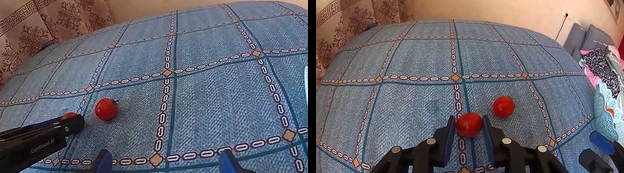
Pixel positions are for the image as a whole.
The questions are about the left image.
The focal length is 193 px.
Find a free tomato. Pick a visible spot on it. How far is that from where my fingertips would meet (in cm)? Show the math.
Where the fingertips would meet: at (165, 157), depth ~ 12.9 cm
Free tomato: at (105, 109), depth ~ 21.7 cm
Ahead = object depth - fingertip depth = 21.7 - 12.9 = 8.8 cm
Right of the fingertips ~ -6.9 cm
Down from the fingertips ~ -3.1 cm
Straight-line distance = sqrt(ahead**2 + right**2 + down**2) = sqrt(8.8**2 + (-6.9)**2 + (-3.1)**2) = 11.6 cm
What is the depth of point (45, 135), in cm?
12.7
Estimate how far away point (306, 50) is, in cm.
21.3
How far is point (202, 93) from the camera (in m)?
0.215
